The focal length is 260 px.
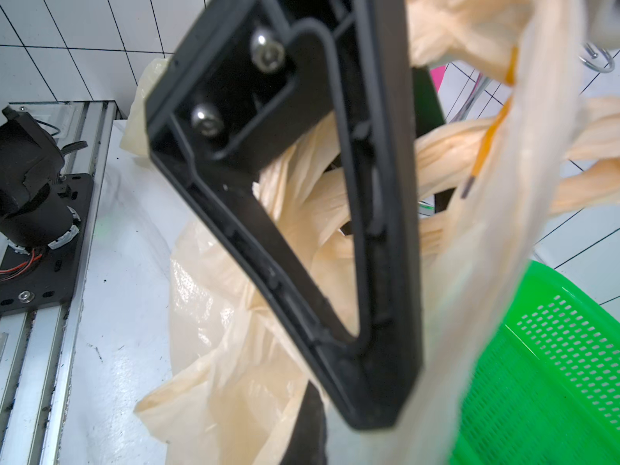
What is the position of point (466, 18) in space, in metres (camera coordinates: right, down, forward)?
(0.031, -0.040, 0.050)

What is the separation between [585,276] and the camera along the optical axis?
420mm

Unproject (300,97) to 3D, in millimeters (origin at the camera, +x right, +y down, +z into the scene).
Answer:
(-2, -26, 54)

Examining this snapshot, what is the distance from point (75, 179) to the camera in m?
0.413

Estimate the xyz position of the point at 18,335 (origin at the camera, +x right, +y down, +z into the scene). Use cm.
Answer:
(-30.3, 10.0, 29.0)

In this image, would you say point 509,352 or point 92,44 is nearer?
point 509,352

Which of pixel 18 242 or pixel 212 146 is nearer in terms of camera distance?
pixel 212 146

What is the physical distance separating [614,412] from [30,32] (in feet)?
3.188

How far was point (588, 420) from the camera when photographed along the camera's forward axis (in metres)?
0.309

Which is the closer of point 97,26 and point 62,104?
point 97,26

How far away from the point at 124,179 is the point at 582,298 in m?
0.656

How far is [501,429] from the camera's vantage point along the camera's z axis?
29.3cm

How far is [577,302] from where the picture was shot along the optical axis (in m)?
0.301

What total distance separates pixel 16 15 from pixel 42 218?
349 millimetres

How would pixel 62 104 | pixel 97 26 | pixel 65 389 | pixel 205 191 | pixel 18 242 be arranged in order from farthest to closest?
pixel 62 104, pixel 97 26, pixel 18 242, pixel 65 389, pixel 205 191

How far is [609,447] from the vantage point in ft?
0.966

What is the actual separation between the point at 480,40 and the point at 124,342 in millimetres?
373

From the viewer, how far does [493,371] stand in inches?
13.04

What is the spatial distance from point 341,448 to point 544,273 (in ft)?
1.281

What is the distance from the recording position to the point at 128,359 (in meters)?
0.289

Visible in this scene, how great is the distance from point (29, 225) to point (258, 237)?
39.5 centimetres

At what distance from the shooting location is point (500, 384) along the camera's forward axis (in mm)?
322

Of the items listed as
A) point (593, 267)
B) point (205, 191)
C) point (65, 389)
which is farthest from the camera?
point (593, 267)
